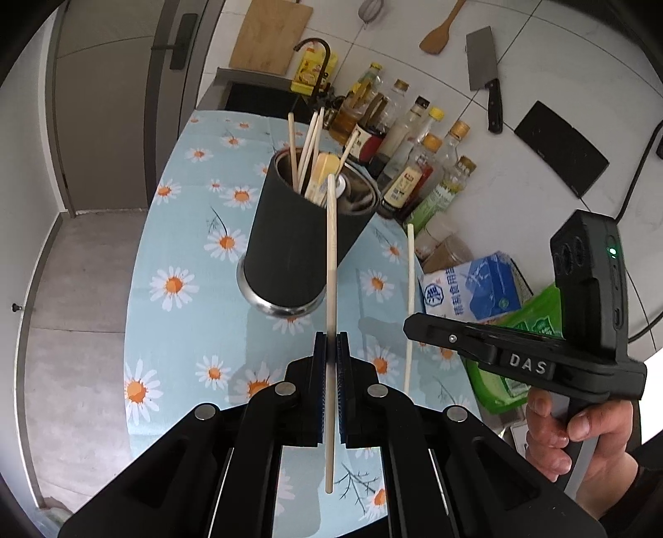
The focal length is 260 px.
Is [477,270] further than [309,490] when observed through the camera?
Yes

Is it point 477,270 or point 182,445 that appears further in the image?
point 477,270

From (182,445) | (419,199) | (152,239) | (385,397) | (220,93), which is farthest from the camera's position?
(220,93)

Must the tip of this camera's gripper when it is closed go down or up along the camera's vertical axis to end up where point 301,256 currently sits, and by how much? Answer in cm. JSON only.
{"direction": "up", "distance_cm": 5.3}

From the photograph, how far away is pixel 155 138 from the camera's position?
2.979ft

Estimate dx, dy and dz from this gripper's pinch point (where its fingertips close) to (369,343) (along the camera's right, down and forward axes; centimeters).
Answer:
(4.7, 5.3, 19.9)

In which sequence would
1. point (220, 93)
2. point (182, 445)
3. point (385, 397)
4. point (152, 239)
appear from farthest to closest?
point (220, 93) → point (152, 239) → point (385, 397) → point (182, 445)

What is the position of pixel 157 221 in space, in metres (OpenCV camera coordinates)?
(-0.252, -0.079, 0.299)

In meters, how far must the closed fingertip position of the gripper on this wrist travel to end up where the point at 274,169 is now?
0.144

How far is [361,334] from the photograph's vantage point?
333 millimetres

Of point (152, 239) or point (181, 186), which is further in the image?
point (181, 186)

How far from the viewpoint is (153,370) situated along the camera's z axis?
202mm

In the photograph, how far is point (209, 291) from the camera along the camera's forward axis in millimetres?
280

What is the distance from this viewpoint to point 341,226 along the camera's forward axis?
8.02 inches

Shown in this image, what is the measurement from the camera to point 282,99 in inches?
35.15

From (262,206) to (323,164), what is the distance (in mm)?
78

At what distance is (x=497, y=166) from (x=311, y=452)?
1.724 feet

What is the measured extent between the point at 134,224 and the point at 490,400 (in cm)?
176.0

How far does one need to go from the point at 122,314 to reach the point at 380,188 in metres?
1.238

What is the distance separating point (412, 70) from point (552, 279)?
0.643 m

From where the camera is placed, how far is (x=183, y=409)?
195mm

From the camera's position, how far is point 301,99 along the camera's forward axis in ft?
2.895

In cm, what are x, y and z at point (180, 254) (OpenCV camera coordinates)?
(-19.7, -2.9, 28.9)

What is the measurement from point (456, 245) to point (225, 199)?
1.315 feet

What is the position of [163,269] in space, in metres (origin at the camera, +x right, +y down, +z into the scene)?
(-0.210, -0.009, 0.268)

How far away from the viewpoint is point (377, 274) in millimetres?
412

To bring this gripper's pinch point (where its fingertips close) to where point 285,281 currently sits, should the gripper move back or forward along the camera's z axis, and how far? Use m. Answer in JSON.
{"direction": "forward", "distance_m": 0.130}
